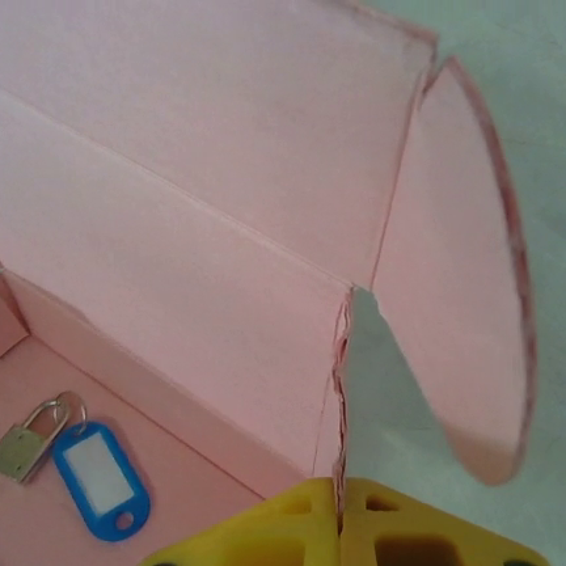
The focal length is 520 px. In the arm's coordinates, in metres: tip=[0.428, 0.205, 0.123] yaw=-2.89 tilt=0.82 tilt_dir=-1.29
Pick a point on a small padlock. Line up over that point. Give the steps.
Small padlock: at (21, 448)
Spot straight below the gripper: (348, 511)
Offset right in the image: about -0.125 m
Offset up in the image: about 0.023 m
Image right, in the arm's axes = (cos(yaw), sin(yaw)) = (cos(-2.89), sin(-2.89)) = (-0.969, -0.249)
Image up, in the arm's axes = (-sin(yaw), cos(yaw)) = (0.249, -0.969)
Move = offset right * image right + offset up * image up = -0.125 * (-0.969, -0.249) + 0.023 * (0.249, -0.969) = (0.127, 0.009) m
Target = tip + move = (0.428, 0.205) + (0.127, 0.009) = (0.555, 0.214) m
Length of the move = sqrt(0.127^2 + 0.009^2) = 0.127 m
Already lined up (within 0.02 m)? 0.127 >= 0.02, so no
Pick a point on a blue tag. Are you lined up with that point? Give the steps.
Blue tag: at (106, 488)
Spot straight below the gripper: (348, 511)
Offset right in the image: about -0.089 m
Offset up in the image: about 0.008 m
Image right, in the arm's axes = (cos(yaw), sin(yaw)) = (cos(-2.89), sin(-2.89)) = (-0.969, -0.249)
Image up, in the arm's axes = (-sin(yaw), cos(yaw)) = (0.249, -0.969)
Move = offset right * image right + offset up * image up = -0.089 * (-0.969, -0.249) + 0.008 * (0.249, -0.969) = (0.088, 0.014) m
Target = tip + move = (0.428, 0.205) + (0.088, 0.014) = (0.516, 0.219) m
Length of the move = sqrt(0.088^2 + 0.014^2) = 0.089 m
Lined up (within 0.02 m)? 0.089 >= 0.02, so no
